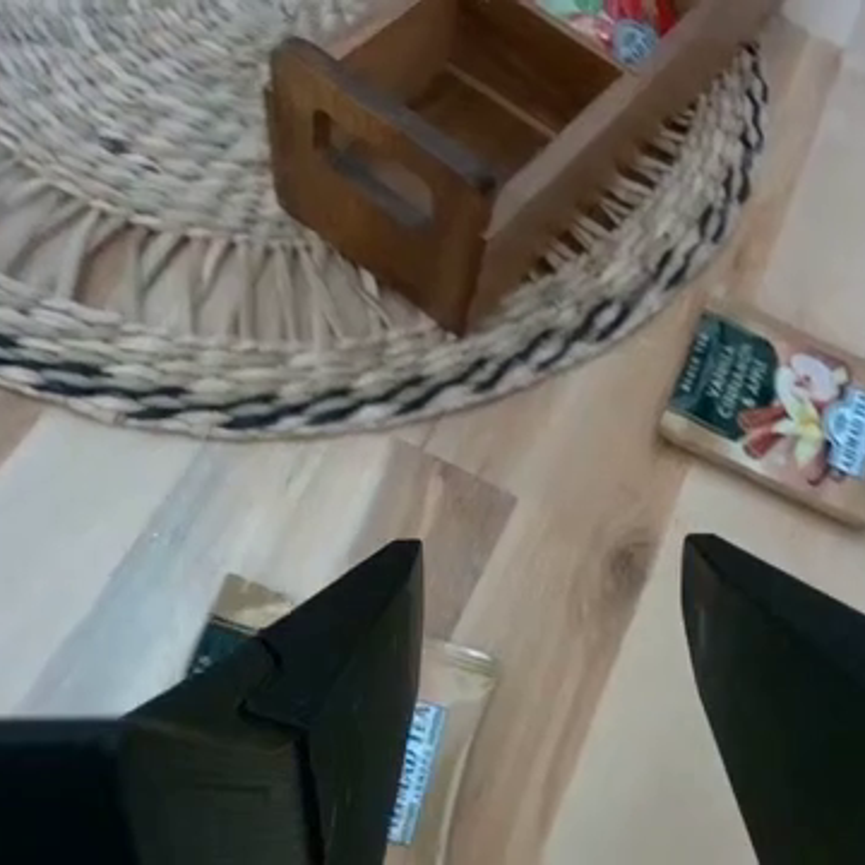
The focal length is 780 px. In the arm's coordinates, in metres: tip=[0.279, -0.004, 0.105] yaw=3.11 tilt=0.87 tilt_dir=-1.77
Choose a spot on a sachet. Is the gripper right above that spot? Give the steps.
Sachet: pixel (433, 719)
Where the gripper would land: (450, 710)
Error right in the picture: about -0.004 m
Error up in the picture: about -0.002 m
Picture right, in the arm's axes = (cos(yaw), sin(yaw)) = (cos(3.11), sin(3.11)) = (-1.000, 0.032)
Picture up, in the arm's axes = (-sin(yaw), cos(yaw)) = (-0.032, -1.000)
Move = error right * picture right + error up * picture up = -0.004 * (-1.000, 0.032) + (-0.002) * (-0.032, -1.000) = (0.004, 0.002) m
Goal = tip + move = (0.279, -0.004) + (0.004, 0.002) = (0.283, -0.002) m
Length of the move = sqrt(0.004^2 + 0.002^2) = 0.004 m
Lined up (within 0.02 m)? 0.004 < 0.02, so yes
